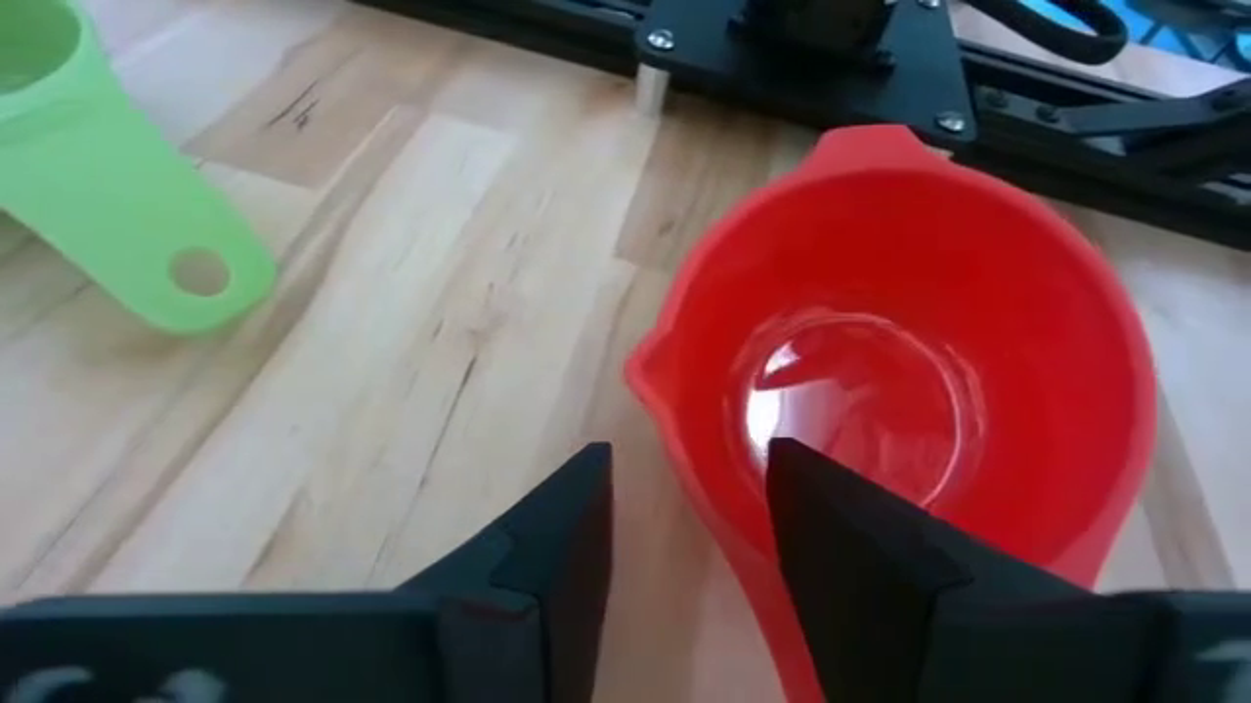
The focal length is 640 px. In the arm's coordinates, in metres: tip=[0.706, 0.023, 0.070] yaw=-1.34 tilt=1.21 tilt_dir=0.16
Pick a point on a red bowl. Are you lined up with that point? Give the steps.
Red bowl: pixel (919, 372)
Spot straight below the gripper: (686, 475)
Error right in the image ≈ 0.052 m
Error up in the image ≈ 0.029 m
Image right, in the arm's axes = (cos(yaw), sin(yaw)) = (cos(-1.34), sin(-1.34)) = (0.229, -0.973)
Image up, in the arm's axes = (-sin(yaw), cos(yaw)) = (0.973, 0.229)
Move = error right · image right + error up · image up = 0.052 · (0.229, -0.973) + 0.029 · (0.973, 0.229) = (0.040, -0.044) m
New position = tip + move = (0.706, 0.023) + (0.040, -0.044) = (0.746, -0.021) m
Length of the move = √(0.040² + (-0.044)²) = 0.059 m
Lined up (within 0.02 m)? 0.059 ≥ 0.02, so no
